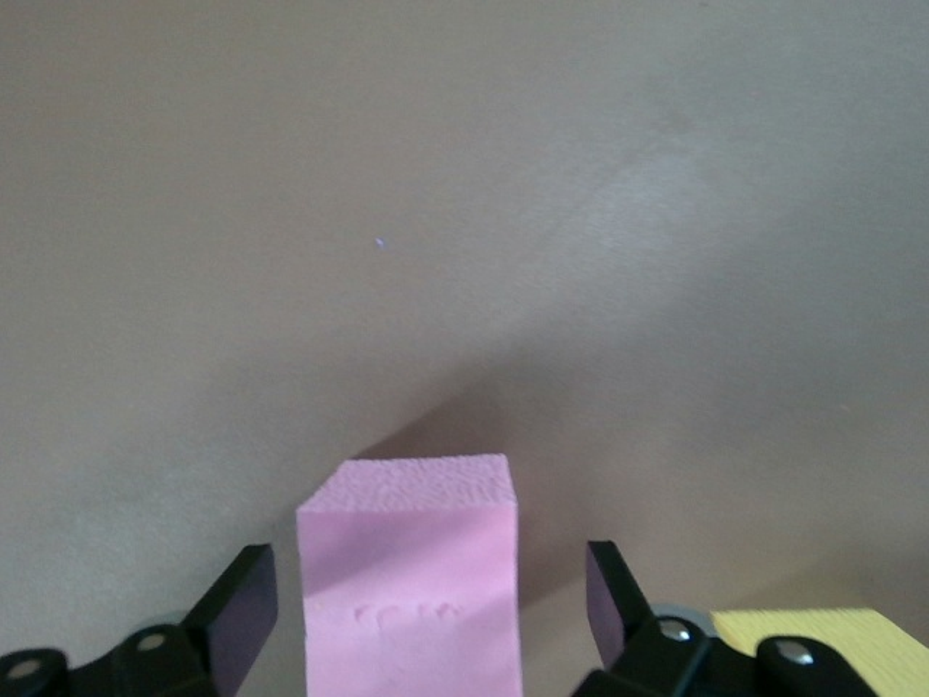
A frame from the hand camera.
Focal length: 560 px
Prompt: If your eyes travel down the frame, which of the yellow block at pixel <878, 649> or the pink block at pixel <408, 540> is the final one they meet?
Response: the yellow block

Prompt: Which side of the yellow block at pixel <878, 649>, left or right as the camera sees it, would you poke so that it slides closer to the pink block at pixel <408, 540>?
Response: right

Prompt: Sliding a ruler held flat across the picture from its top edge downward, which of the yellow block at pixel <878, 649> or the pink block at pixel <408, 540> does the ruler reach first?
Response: the pink block

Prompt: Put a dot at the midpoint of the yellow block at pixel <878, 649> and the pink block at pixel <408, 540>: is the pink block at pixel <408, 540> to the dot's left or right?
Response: left

